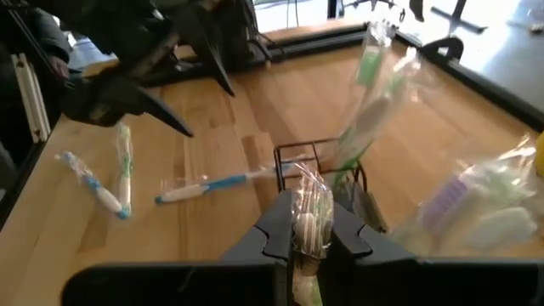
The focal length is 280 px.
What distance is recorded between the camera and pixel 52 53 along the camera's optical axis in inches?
19.73

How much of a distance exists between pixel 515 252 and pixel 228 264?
0.340 m

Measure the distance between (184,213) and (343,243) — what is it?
11.87 inches

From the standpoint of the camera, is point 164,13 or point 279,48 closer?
point 164,13

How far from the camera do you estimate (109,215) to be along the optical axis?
33.8 centimetres

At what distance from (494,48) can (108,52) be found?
9.103 feet

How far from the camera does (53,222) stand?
0.337m

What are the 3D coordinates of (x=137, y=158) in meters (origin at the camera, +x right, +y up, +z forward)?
(-0.211, -0.009, 0.410)

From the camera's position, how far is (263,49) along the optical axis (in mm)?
579

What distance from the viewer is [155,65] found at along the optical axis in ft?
0.852

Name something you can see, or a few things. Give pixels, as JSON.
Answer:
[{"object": "clear-wrapped toothbrush", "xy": [309, 223]}]

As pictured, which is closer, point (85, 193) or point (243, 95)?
point (85, 193)

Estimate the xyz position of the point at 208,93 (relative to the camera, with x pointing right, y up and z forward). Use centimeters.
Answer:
(-13.3, 11.4, 52.7)

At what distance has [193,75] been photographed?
1.841 ft

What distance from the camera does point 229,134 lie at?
43.6 centimetres

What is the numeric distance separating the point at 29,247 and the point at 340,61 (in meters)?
0.584

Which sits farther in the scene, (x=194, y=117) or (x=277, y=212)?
(x=194, y=117)

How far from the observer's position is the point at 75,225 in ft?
1.084
